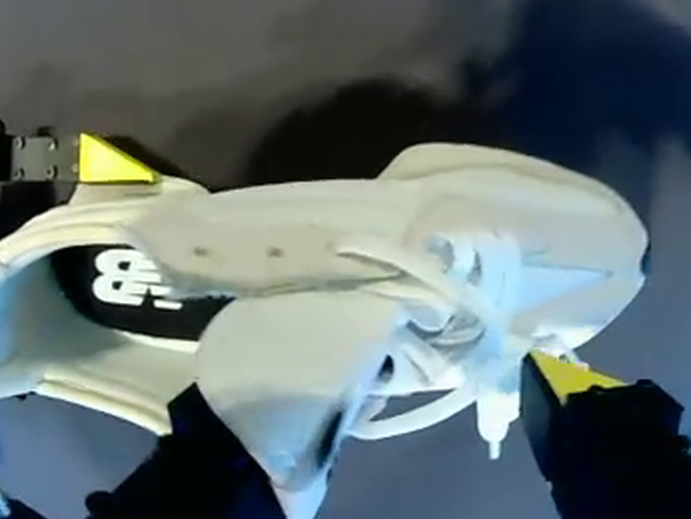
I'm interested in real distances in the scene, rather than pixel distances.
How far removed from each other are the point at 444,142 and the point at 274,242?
0.114 metres

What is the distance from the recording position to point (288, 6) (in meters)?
0.174

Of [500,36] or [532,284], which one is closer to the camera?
[532,284]

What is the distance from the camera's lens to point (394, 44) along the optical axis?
0.587 feet

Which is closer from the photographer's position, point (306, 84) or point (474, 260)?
point (474, 260)

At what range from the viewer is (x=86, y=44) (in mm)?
177

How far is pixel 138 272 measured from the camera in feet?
0.544

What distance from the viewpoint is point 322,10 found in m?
0.175

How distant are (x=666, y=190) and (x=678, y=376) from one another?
146mm

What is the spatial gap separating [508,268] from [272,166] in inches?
4.72

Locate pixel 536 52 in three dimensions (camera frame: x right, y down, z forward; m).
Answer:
(0.094, -0.104, 0.178)

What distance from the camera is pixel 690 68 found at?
0.175 metres

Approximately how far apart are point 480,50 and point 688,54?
148 millimetres

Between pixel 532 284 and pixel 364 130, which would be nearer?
pixel 532 284

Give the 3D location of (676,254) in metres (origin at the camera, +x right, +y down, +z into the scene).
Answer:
(0.206, 0.004, 0.206)

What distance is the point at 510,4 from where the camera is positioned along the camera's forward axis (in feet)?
0.563

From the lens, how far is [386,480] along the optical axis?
0.794 ft
